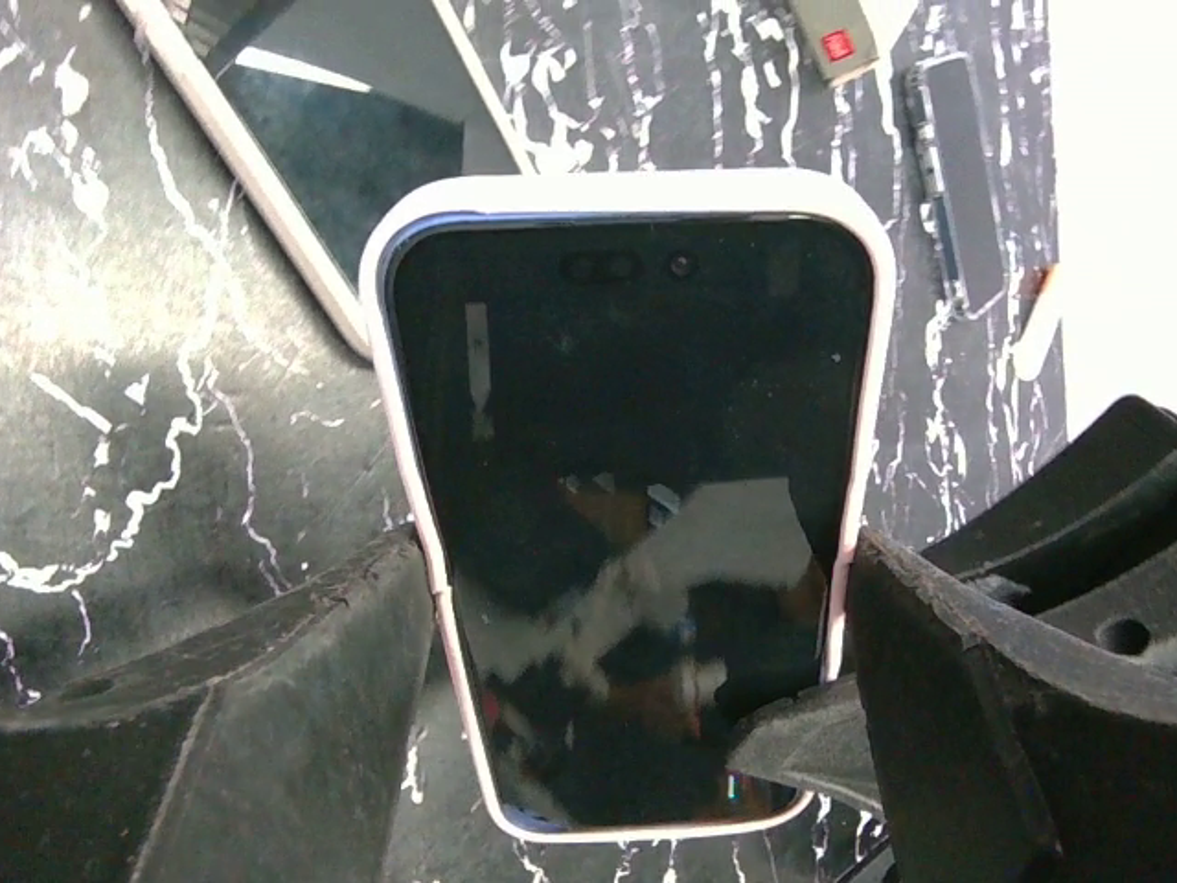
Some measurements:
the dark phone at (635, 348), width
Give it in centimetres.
Approximately 6.6 centimetres

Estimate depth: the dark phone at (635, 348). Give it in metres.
Approximately 0.111 metres

